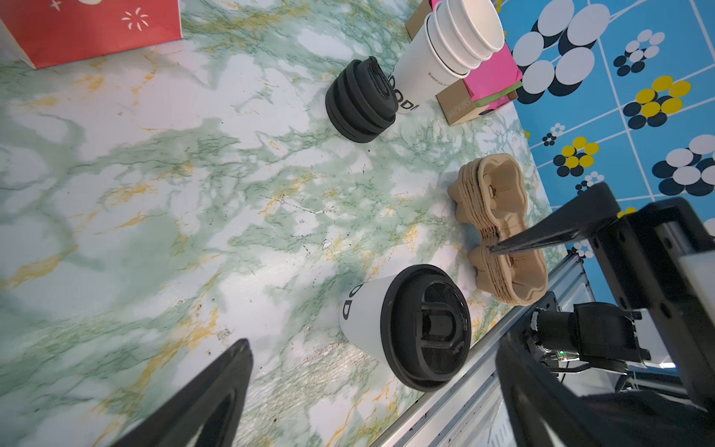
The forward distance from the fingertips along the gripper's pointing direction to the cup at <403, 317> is 0.068 metres.
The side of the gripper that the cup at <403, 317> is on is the right.
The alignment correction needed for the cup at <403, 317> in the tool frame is 0.024 metres to the right and 0.062 metres down.
